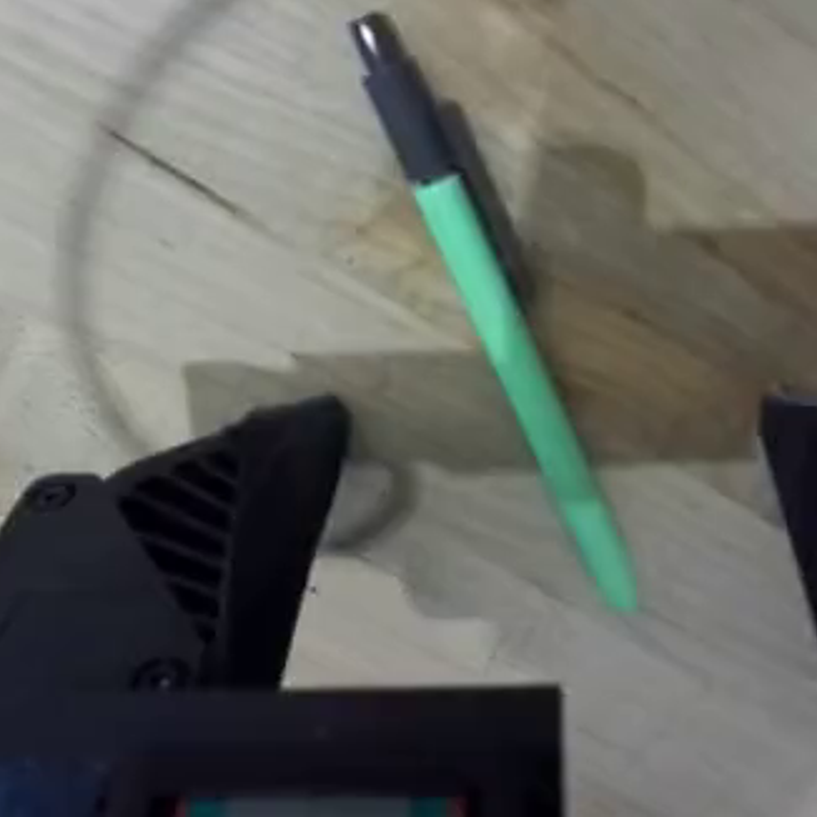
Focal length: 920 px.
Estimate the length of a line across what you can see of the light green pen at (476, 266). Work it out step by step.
Real size ≈ 14.6 cm
Opposite edges: (367, 15), (626, 610)
Apparent size = sqrt((626 - 367)^2 + (610 - 15)^2) = 649 px
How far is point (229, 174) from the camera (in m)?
0.19
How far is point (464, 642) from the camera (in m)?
0.23
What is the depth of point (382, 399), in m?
0.21
